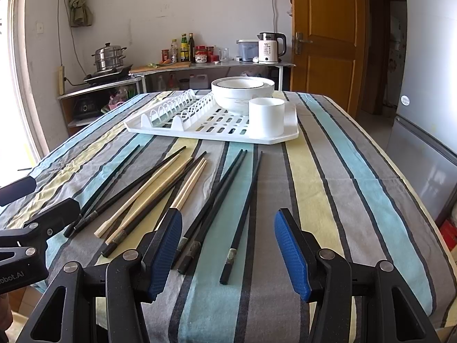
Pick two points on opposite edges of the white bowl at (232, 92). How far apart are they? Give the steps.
Actual span ≈ 13.4 cm
Edges: (214, 95), (271, 95)
Span in the image = 271 - 214 = 57 px
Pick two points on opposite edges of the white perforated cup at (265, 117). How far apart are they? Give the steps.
Actual span ≈ 6.3 cm
Edges: (249, 117), (283, 117)
Span in the image = 283 - 249 = 34 px
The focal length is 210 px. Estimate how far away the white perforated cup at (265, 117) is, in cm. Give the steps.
Depth = focal length × actual span / span in the image = 210 × 6.3 / 34 = 38.9 cm
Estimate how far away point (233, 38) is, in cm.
166.1
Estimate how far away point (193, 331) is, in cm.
12.4
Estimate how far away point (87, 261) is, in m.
0.171
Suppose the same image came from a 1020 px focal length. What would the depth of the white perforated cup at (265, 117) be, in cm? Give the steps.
Depth = focal length × actual span / span in the image = 1020 × 6.3 / 34 = 189.0 cm
